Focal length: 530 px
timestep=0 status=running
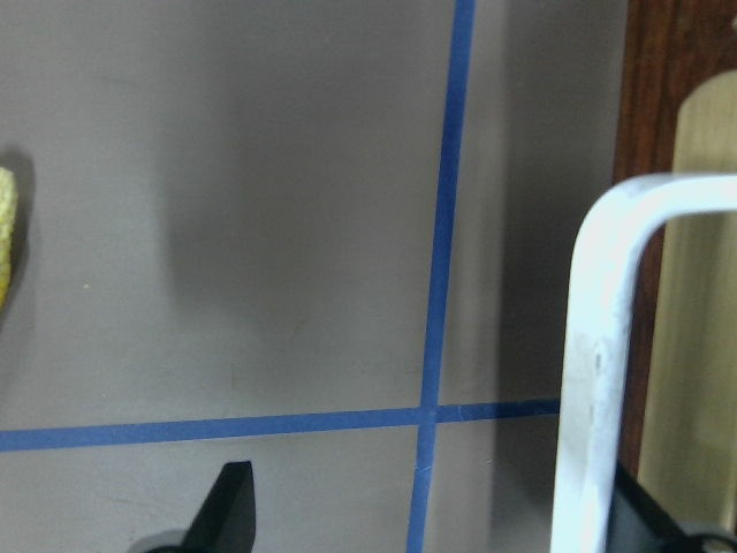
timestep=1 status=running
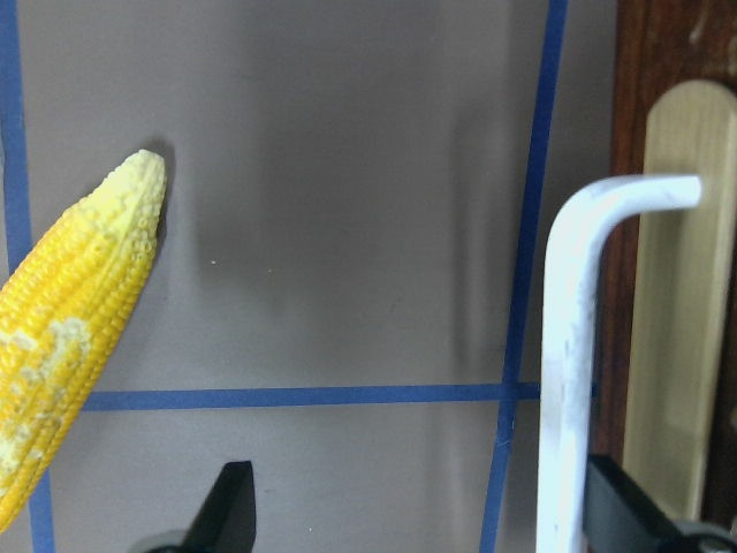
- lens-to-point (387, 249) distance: 0.272 m
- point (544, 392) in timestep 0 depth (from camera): 0.306 m
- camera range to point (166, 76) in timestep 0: 0.219 m
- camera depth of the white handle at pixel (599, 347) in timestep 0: 0.136 m
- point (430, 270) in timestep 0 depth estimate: 0.270 m
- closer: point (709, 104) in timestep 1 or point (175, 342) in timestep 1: point (709, 104) in timestep 1
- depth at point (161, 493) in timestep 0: 0.260 m
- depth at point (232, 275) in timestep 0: 0.245 m
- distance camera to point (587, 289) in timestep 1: 0.130 m
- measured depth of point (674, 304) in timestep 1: 0.151 m
